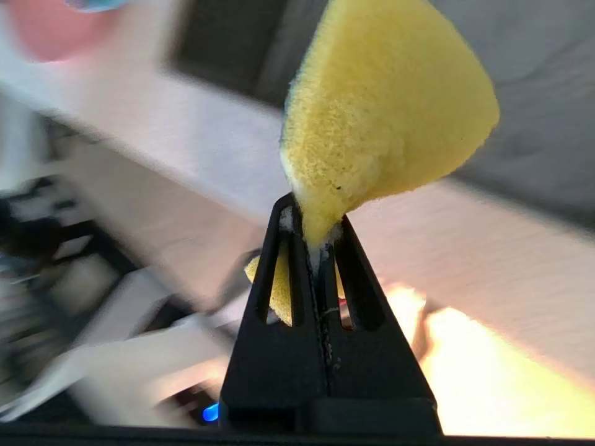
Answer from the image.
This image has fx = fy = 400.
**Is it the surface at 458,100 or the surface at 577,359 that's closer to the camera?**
The surface at 458,100.

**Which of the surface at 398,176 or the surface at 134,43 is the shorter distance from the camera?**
The surface at 398,176.

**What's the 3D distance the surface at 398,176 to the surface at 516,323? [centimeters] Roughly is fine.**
Approximately 29 centimetres.

